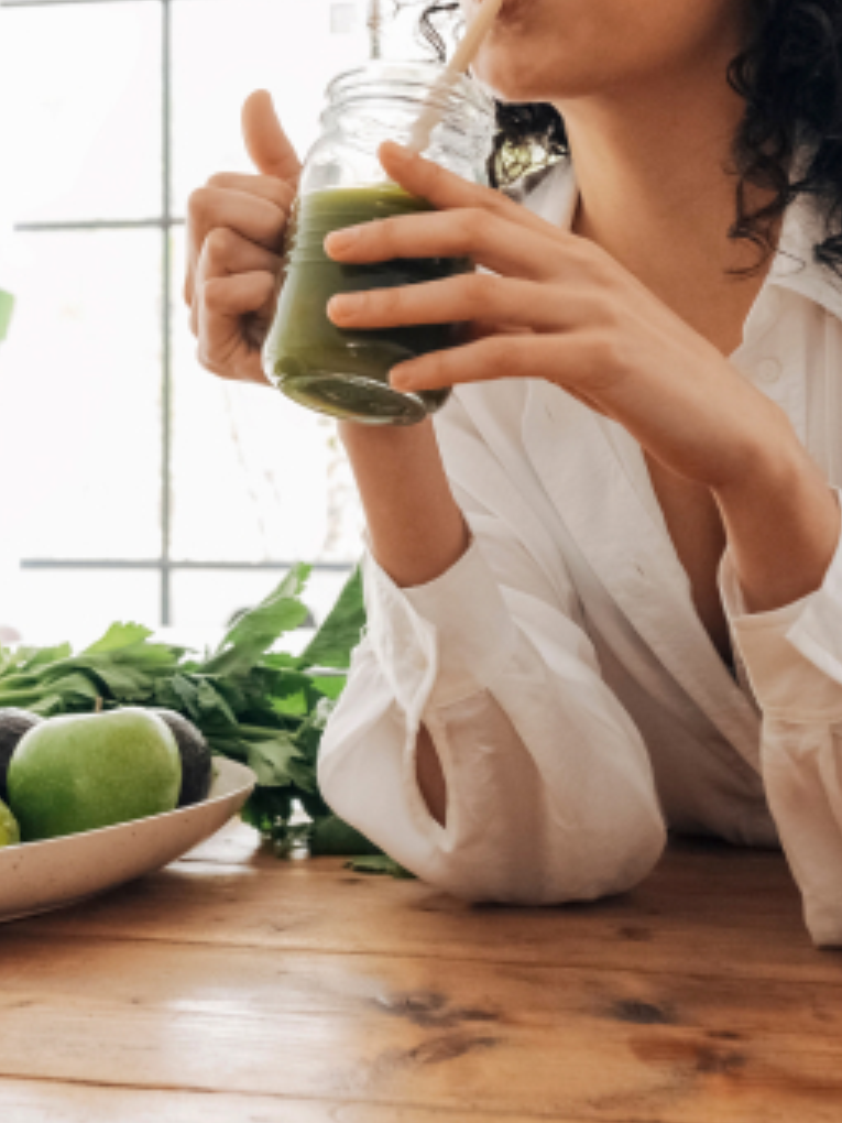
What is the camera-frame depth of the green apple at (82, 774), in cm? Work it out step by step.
Edges: (6, 787), (179, 750)
Actual size parallel to the image plane: about 10.6 cm
Size in the image = sqrt((179 - 6)^2 + (787 - 750)^2) = 177 px
Focal length: about 1630 px
Distance from the camera = focal length * actual size / size in the image = 1630 * 10.6 / 177 = 97.6 cm
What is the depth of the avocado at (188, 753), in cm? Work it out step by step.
Edges: (165, 708), (194, 804)
Actual size parallel to the image plane: about 6.6 cm
Size in the image = sqrt((194 - 165)^2 + (804 - 708)^2) = 100 px
Distance from the camera = focal length * actual size / size in the image = 1630 * 6.6 / 100 = 107.6 cm
